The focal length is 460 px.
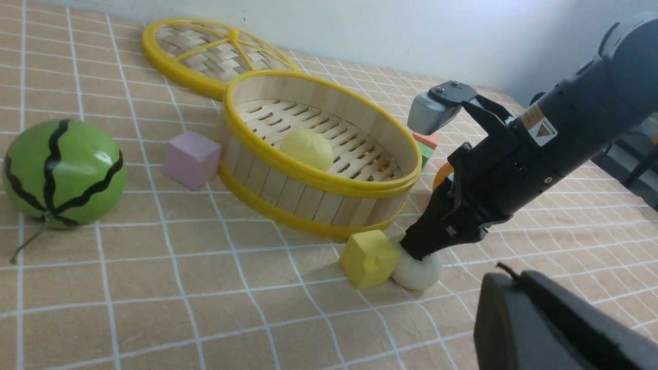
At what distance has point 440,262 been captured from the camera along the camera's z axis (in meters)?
0.424

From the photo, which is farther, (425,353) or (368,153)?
(368,153)

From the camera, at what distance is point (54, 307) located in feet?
0.936

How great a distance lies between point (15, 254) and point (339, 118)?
1.263 ft

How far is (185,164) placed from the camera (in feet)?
1.338

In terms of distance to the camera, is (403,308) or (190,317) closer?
(190,317)

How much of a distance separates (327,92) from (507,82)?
739 mm

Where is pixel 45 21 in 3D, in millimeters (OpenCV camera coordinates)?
(-347, -206, 566)

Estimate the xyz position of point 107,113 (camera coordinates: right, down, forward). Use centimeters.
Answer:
(-22.2, -7.7, 46.4)

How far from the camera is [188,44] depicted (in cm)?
60.2

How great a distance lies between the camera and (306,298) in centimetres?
36.8

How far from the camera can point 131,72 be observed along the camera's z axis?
545mm

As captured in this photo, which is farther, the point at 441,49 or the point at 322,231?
the point at 441,49

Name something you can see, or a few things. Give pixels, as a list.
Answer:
- green cube (424, 153)

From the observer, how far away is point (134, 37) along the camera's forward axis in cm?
62.2

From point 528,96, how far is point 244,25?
817 millimetres

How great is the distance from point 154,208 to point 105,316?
111 mm

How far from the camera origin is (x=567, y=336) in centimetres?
9.0
